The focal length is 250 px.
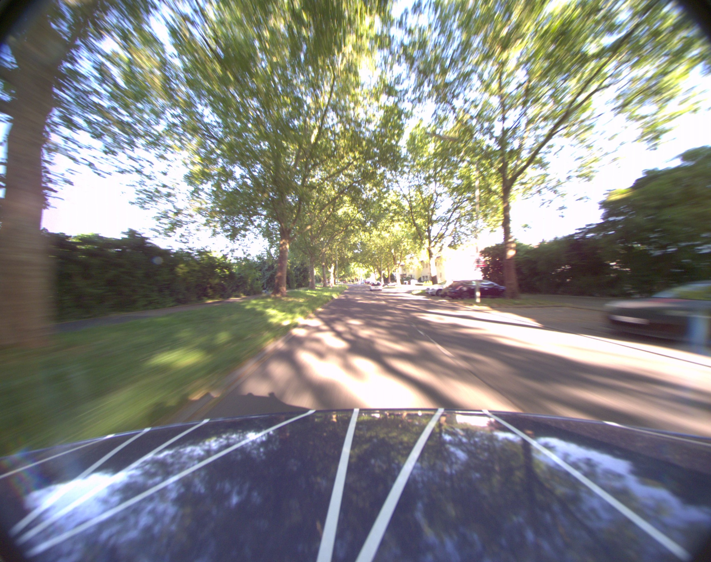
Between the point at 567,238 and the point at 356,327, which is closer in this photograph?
the point at 356,327

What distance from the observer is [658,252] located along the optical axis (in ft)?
44.5

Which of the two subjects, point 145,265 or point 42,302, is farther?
point 145,265

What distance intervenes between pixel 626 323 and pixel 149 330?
1253 cm

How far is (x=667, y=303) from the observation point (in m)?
6.10

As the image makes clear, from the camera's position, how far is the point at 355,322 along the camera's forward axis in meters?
9.85

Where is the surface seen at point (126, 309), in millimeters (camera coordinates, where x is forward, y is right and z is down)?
(12898, -11893, 1302)

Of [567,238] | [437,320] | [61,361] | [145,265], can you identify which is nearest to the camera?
[61,361]

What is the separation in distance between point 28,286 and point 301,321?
681 centimetres

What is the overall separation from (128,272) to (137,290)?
107cm

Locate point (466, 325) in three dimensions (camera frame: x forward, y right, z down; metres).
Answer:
(8.72, 3.82, 1.45)

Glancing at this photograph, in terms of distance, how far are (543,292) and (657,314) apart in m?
16.3

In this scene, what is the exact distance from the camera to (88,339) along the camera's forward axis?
6.35 metres

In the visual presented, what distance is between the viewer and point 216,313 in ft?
35.4

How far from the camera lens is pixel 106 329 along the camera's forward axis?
7586 mm

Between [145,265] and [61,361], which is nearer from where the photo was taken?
[61,361]

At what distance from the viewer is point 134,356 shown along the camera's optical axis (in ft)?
16.5

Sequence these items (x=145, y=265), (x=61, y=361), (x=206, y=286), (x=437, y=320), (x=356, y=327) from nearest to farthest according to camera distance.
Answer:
(x=61, y=361) → (x=356, y=327) → (x=437, y=320) → (x=145, y=265) → (x=206, y=286)

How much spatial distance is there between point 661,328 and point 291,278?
4176cm

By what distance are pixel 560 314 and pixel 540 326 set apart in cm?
373

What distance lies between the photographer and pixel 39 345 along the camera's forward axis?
4.65m

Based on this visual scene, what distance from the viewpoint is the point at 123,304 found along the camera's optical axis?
12663 millimetres

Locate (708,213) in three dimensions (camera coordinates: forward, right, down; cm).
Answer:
(960, 1350, -271)
